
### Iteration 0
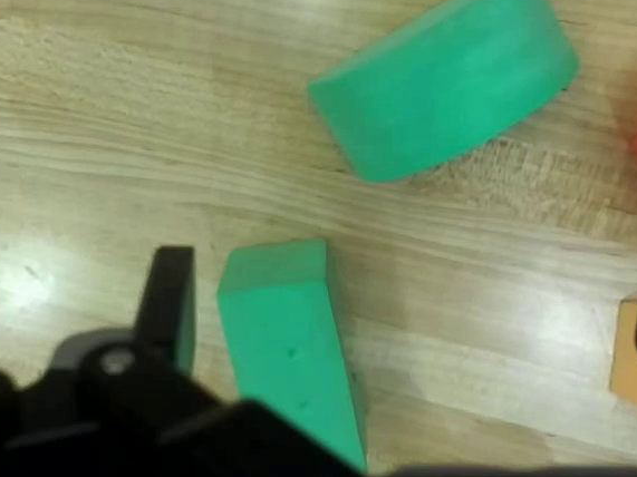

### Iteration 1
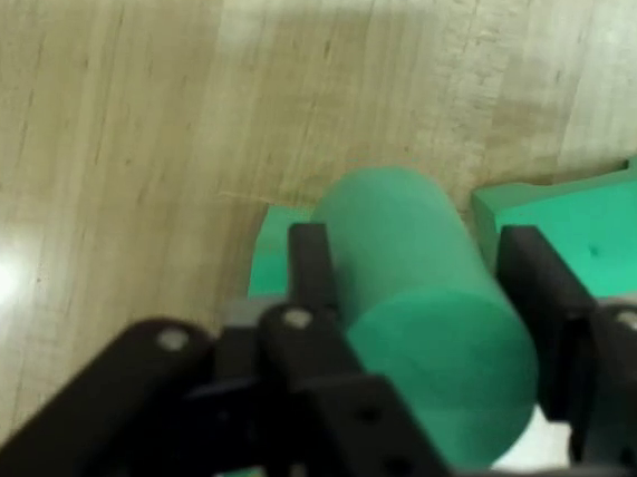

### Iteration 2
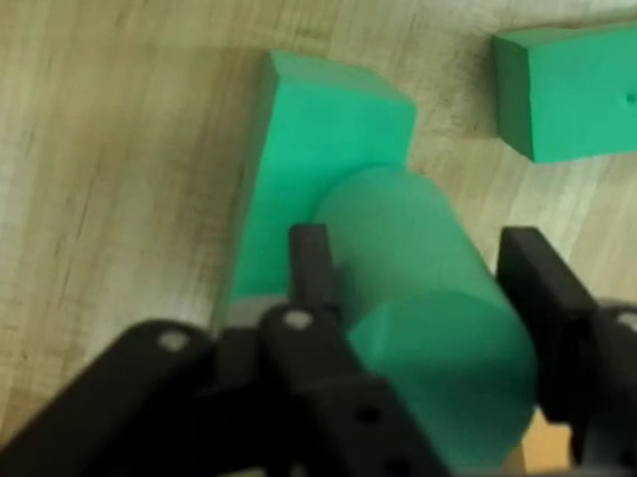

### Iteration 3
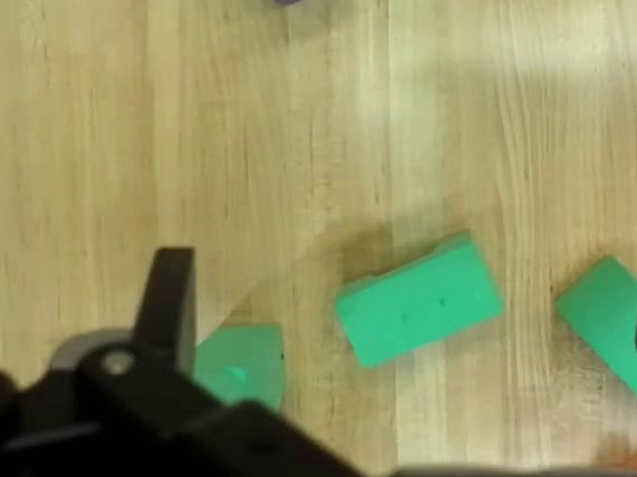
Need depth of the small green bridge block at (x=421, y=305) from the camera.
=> Roughly 40.1 cm.
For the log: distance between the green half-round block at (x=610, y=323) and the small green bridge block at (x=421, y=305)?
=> Roughly 8.6 cm.
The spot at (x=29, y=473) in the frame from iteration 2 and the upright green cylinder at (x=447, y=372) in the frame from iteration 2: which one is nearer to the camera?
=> The spot at (x=29, y=473) in the frame from iteration 2.
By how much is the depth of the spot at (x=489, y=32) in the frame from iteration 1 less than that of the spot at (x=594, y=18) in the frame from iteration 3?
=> 10.2 cm.
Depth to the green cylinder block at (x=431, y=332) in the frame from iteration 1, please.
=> Roughly 14.0 cm.
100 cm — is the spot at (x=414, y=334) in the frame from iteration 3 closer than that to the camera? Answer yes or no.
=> Yes.
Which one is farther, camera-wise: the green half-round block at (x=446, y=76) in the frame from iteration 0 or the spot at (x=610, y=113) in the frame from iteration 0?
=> The spot at (x=610, y=113) in the frame from iteration 0.
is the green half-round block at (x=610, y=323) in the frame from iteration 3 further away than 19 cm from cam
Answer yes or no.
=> Yes.
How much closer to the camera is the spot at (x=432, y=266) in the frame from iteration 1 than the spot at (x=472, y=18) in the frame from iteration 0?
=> 8.4 cm.
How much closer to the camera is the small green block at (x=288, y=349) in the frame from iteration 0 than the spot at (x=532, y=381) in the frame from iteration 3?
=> 16.7 cm.
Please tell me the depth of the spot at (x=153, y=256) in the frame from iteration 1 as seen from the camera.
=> Roughly 32.0 cm.
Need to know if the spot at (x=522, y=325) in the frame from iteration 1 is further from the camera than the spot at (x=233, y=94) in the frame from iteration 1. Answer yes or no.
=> No.
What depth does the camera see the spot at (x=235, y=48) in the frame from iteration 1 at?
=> Roughly 30.2 cm.
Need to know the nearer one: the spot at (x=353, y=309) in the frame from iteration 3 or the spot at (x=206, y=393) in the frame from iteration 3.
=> The spot at (x=206, y=393) in the frame from iteration 3.
